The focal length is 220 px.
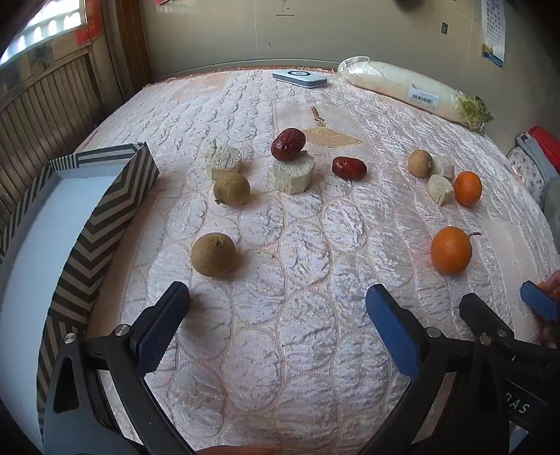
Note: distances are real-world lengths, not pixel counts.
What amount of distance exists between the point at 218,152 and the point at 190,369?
6.04 inches

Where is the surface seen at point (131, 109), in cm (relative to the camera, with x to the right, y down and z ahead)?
(-29.6, -24.2, 31.2)

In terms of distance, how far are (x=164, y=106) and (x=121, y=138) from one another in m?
0.099

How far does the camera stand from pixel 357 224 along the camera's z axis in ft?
0.458

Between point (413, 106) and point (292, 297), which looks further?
point (413, 106)

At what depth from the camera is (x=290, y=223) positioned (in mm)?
141

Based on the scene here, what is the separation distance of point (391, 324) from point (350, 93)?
0.363 meters

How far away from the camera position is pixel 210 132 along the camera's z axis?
0.214 m

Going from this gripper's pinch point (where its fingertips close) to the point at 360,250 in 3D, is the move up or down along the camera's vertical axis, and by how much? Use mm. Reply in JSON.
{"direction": "up", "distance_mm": 21}

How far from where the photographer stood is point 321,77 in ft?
1.013

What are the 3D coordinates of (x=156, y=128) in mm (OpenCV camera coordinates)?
(-162, -135, 235)

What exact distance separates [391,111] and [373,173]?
19.1 cm

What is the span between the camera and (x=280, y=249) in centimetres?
13.0

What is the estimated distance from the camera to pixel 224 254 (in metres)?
0.108

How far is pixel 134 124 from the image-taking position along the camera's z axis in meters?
0.254

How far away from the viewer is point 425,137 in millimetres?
228

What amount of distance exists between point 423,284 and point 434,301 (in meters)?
0.014

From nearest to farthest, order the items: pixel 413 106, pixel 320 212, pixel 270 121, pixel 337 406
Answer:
pixel 337 406
pixel 320 212
pixel 270 121
pixel 413 106

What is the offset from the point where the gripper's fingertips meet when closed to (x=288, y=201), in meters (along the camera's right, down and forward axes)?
(0.009, -0.055, 0.023)

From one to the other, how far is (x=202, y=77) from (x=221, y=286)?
47.8 cm

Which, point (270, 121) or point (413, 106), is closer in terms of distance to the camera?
point (270, 121)

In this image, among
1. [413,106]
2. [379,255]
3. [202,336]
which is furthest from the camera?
[413,106]

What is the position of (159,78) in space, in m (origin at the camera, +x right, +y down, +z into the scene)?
(-0.412, -0.524, 0.531)

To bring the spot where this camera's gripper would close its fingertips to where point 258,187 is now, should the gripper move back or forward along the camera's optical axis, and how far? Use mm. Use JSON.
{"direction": "forward", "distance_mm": 30}

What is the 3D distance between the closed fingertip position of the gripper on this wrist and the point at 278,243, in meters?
0.026

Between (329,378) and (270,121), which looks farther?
(270,121)

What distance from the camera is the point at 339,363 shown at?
0.090 meters
